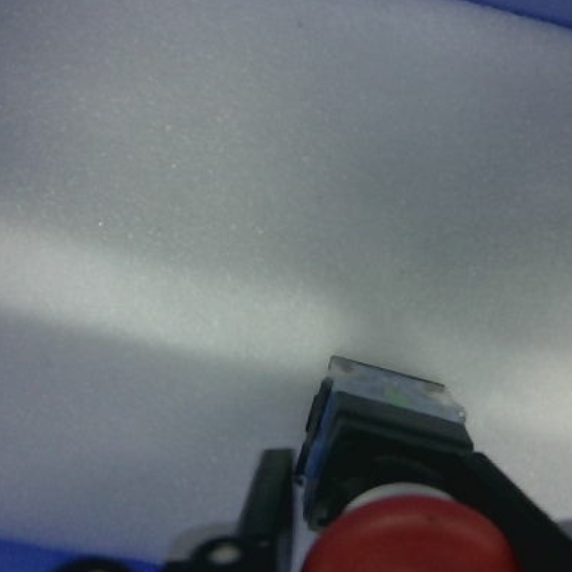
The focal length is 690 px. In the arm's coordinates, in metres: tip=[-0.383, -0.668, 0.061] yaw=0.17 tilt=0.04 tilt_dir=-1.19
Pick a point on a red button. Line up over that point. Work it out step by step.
Red button: at (398, 544)
Spot straight below the gripper: (368, 431)
Offset right in the image ≈ 0.000 m
Offset up in the image ≈ 0.014 m (measured parallel to the ground, though from here the point appears below the landing spot)
Image right, in the arm's axes = (cos(yaw), sin(yaw)) = (cos(0.17), sin(0.17)) = (0.986, 0.169)
Image up, in the arm's axes = (-sin(yaw), cos(yaw)) = (-0.169, 0.986)
Move = offset right · image right + offset up · image up = 0.000 · (0.986, 0.169) + 0.014 · (-0.169, 0.986) = (-0.002, 0.014) m
Target = tip + move = (-0.383, -0.668) + (-0.002, 0.014) = (-0.385, -0.654) m
Length of the move = √((-0.002)² + 0.014²) = 0.014 m
Lined up already (within 0.02 m)? 0.014 < 0.02, so yes
